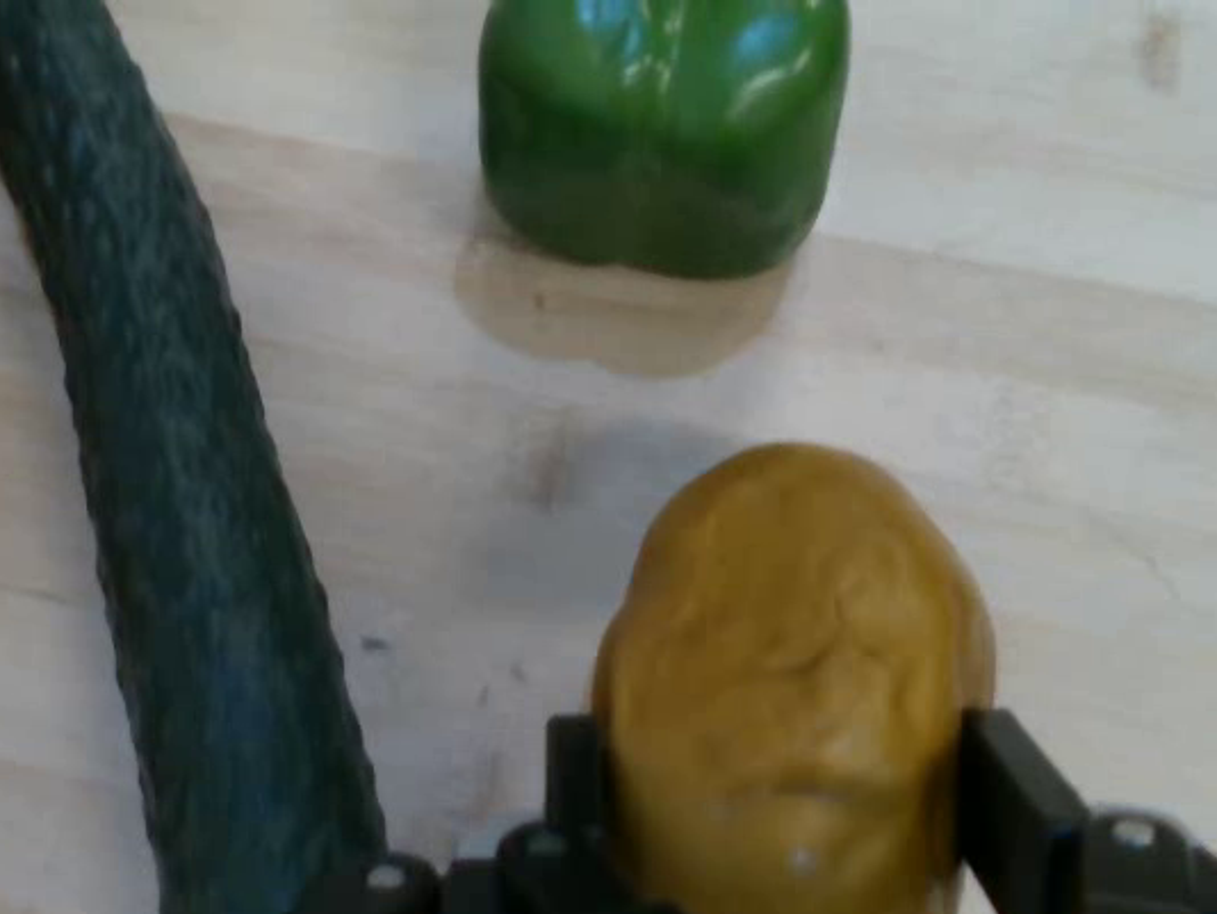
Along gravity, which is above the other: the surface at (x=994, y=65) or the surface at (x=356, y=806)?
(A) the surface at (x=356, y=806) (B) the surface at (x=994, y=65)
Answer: (A) the surface at (x=356, y=806)
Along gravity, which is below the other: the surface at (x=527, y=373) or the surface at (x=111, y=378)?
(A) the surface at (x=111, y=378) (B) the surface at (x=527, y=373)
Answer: (B) the surface at (x=527, y=373)
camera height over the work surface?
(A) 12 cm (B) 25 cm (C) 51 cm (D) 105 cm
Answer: (B) 25 cm
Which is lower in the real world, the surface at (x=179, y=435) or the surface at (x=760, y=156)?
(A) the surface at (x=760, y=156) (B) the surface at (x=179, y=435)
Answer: (B) the surface at (x=179, y=435)
